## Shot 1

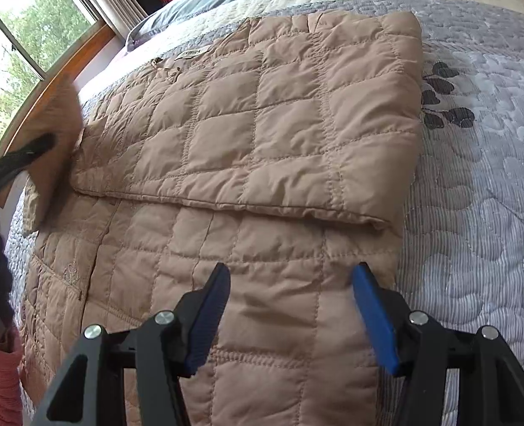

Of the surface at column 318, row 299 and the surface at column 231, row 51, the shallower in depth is the surface at column 318, row 299.
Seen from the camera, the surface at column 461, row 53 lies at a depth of 14.7 cm.
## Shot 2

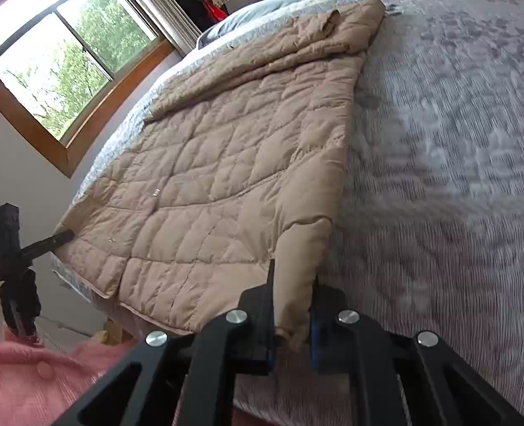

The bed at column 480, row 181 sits 11.8 cm from the camera.
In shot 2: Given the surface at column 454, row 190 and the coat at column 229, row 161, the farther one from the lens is the coat at column 229, row 161.
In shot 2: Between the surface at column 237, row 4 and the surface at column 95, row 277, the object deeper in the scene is the surface at column 237, row 4.
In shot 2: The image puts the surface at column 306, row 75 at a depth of 24.6 cm.
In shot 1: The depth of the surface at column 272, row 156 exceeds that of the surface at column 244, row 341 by 3.7 cm.
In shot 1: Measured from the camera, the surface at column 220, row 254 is 14.3 cm away.
